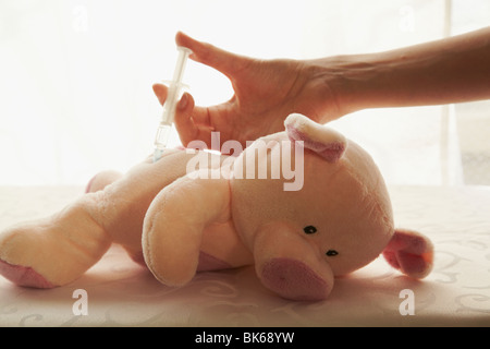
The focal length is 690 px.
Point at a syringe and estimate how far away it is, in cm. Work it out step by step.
Position in the image: (171, 104)
Endpoints: (155, 161), (185, 47)
Size in pixels = sqrt((185 - 155)^2 + (161 - 47)^2) = 118 px
True size ≈ 9.5 cm
Depth = focal length * true size / size in pixels = 690 * 9.5 / 118 = 55.6 cm
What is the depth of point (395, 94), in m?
0.613
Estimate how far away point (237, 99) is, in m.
0.658
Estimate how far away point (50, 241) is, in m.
0.481
